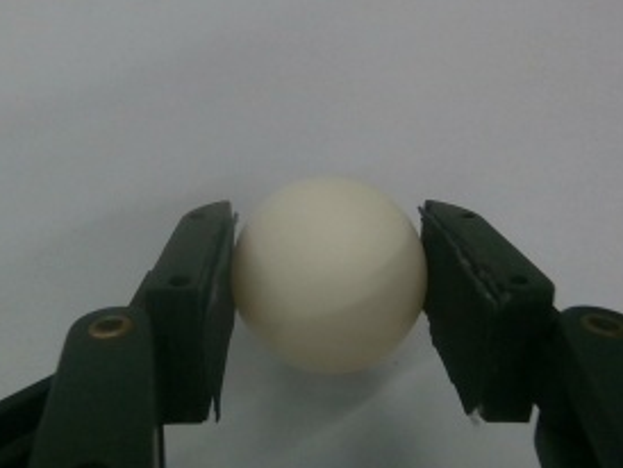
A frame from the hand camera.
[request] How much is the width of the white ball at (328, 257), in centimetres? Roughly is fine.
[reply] Roughly 4 centimetres.
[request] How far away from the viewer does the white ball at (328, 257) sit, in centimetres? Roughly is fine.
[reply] Roughly 8 centimetres.
